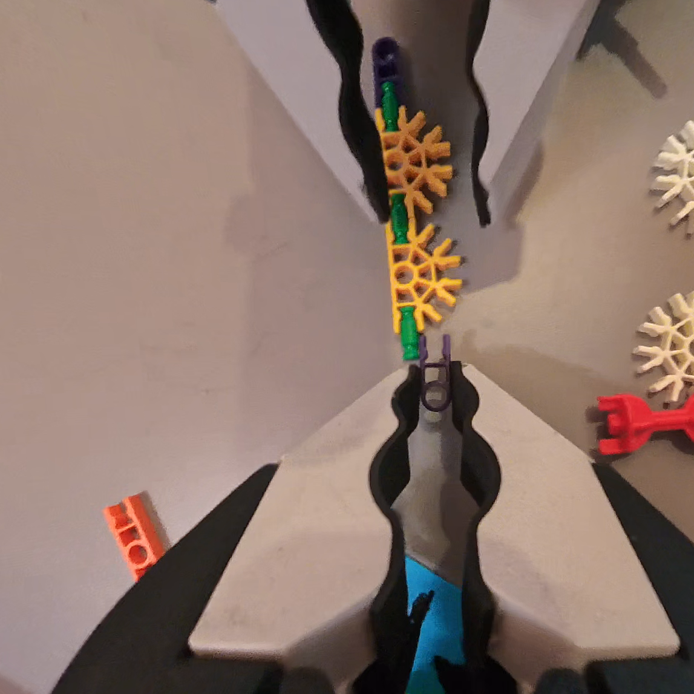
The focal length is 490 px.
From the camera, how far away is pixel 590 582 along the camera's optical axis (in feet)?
0.202

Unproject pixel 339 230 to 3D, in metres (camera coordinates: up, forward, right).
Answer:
(0.038, 0.180, -0.001)

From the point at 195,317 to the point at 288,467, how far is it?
0.103 meters

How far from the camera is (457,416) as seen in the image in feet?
0.402

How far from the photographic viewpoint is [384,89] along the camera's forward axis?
0.586ft

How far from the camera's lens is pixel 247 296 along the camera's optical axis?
18.2cm

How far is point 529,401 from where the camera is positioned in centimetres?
15.6

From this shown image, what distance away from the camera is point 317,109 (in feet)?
0.405

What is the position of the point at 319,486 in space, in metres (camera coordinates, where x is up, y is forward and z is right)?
(-0.026, 0.089, -0.005)

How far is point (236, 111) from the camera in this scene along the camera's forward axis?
0.194 metres

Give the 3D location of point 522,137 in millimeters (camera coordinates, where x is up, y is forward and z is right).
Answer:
(48, 116, 42)

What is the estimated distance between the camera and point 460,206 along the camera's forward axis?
0.565ft

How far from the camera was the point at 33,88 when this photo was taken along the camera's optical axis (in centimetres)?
21.1
